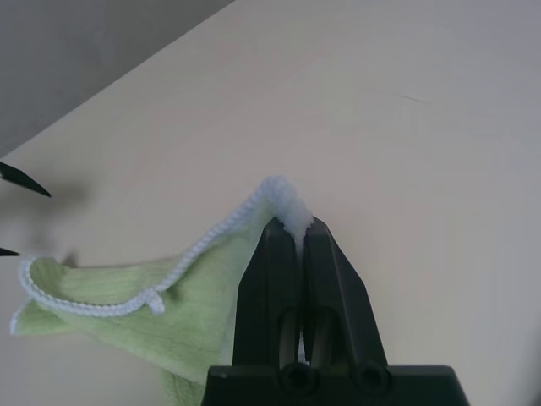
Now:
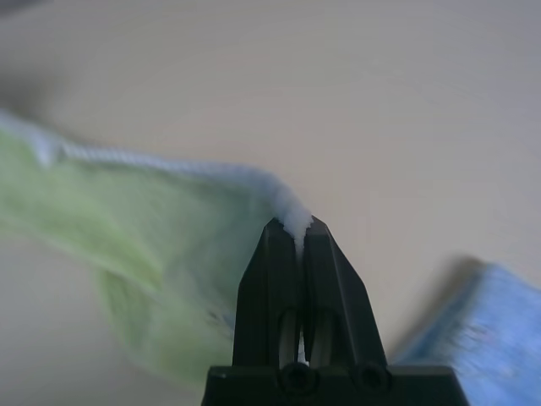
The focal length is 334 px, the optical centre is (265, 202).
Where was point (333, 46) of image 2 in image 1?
[350, 90]
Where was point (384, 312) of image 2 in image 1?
[471, 377]
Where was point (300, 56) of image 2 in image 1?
[318, 106]
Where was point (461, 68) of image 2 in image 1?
[493, 85]
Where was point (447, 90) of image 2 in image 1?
[483, 110]
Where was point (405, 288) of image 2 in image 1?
[489, 343]
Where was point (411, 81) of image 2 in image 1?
[440, 109]
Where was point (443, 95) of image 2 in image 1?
[479, 116]
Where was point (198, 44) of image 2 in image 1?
[215, 114]
